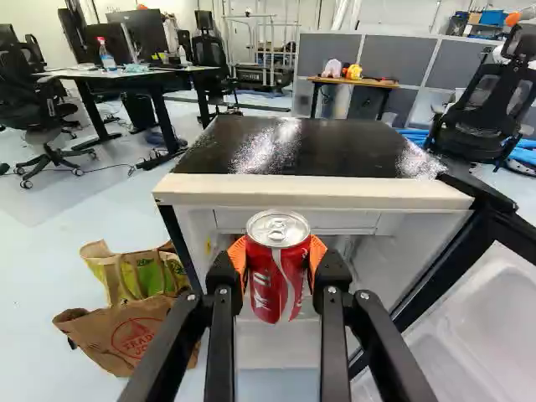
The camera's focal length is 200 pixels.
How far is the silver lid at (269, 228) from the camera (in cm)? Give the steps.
Real size ≈ 5.1 cm
Endpoints: (246, 228), (309, 228)
Size in the image = 309 − 246 = 63 px
Depth = focal length × real size / size in the image = 200 × 5.1 / 63 = 16.2 cm
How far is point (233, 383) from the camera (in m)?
0.083
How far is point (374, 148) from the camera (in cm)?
40.0
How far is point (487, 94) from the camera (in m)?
1.288
